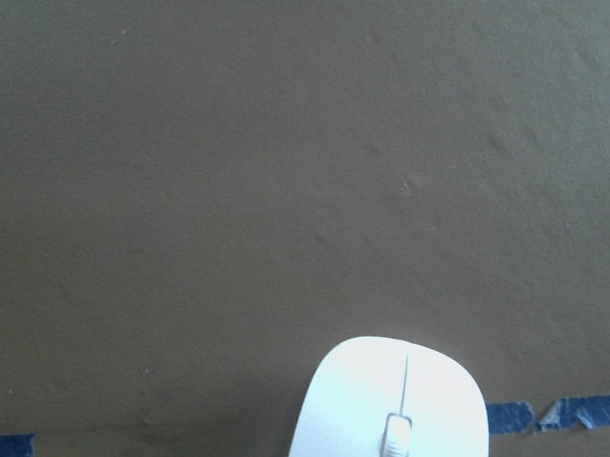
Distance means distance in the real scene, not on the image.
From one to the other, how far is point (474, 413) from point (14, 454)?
149 millimetres

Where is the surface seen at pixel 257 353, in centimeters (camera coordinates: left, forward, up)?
(1.6, 15.7, -4.2)

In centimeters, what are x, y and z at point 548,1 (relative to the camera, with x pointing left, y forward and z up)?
(-8.5, 16.3, 7.9)

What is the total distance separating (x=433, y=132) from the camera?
0.16 meters

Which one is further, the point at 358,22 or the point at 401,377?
the point at 358,22

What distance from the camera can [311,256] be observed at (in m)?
0.16

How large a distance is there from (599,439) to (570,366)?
25mm

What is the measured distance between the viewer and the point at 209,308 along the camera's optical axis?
158 millimetres

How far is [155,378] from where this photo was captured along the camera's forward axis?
0.16 m

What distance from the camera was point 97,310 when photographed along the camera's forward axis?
159mm

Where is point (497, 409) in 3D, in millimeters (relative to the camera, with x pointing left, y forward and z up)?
(-63, 154, -60)

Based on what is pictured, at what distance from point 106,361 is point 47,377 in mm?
21

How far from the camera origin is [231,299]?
0.520 ft

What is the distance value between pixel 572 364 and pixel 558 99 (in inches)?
3.53

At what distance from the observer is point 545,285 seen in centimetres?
15.7

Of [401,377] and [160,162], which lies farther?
[160,162]

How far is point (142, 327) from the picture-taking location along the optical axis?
158 mm

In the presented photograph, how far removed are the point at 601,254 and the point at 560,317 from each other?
2.6 centimetres

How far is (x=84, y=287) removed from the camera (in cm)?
16.0

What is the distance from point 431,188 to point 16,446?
0.16 m
